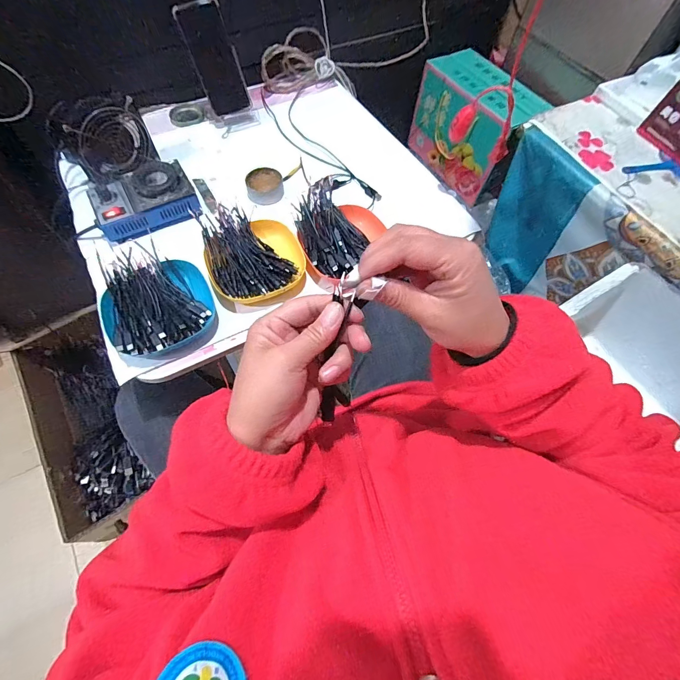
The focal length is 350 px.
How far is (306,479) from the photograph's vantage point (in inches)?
10.73

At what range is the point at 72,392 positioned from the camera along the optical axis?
33.26 inches

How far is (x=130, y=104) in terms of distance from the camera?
1.807 feet

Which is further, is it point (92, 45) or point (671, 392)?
point (671, 392)

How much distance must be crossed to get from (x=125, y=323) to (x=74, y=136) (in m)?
0.313

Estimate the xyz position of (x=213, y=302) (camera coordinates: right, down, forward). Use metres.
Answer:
(-0.182, -0.055, 0.499)

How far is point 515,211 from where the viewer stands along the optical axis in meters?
0.801

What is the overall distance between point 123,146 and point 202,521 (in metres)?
0.616

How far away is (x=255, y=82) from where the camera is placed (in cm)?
72.6

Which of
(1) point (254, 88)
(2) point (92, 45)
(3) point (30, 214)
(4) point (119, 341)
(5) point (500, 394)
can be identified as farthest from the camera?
(3) point (30, 214)

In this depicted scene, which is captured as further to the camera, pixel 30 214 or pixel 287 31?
pixel 30 214

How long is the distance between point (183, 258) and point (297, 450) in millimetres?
370

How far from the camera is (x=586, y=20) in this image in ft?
2.396

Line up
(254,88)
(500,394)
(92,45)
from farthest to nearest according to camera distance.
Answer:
1. (254,88)
2. (92,45)
3. (500,394)

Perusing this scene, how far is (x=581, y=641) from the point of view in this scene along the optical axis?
0.545ft

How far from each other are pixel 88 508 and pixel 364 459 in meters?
0.625

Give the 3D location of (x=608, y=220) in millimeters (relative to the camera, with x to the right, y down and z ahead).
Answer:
(487, -217, 628)

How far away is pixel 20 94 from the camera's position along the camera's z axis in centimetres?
58.4

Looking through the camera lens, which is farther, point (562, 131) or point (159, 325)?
point (562, 131)

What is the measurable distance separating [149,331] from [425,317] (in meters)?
0.363

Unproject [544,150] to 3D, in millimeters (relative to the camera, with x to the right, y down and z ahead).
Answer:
(396, -366, 670)

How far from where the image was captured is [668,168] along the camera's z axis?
25.29 inches

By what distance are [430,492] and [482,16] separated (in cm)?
115.0
